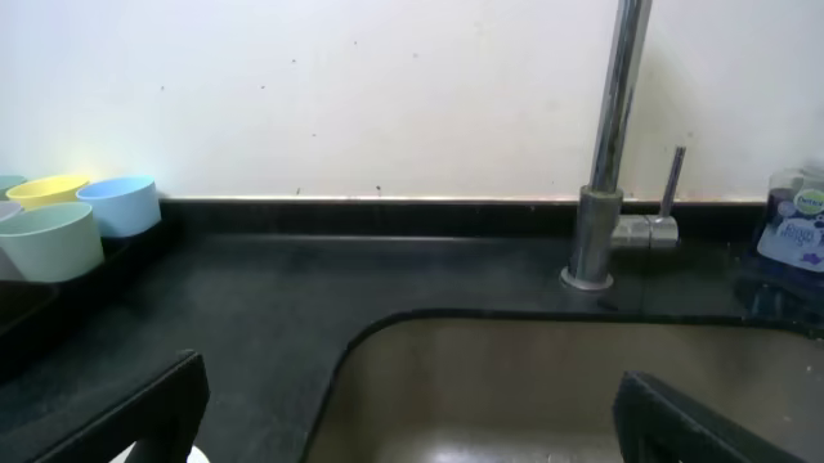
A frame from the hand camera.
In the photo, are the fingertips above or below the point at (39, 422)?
In the photo, the fingertips are above the point at (39, 422).

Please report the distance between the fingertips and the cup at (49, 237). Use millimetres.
Estimated at 410mm.

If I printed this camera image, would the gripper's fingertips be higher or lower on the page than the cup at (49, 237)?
In the camera image, the gripper's fingertips appear lower than the cup at (49, 237).

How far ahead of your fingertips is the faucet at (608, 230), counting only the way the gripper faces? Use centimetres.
Around 22.4cm forward.

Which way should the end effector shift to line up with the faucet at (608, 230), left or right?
Should be right.

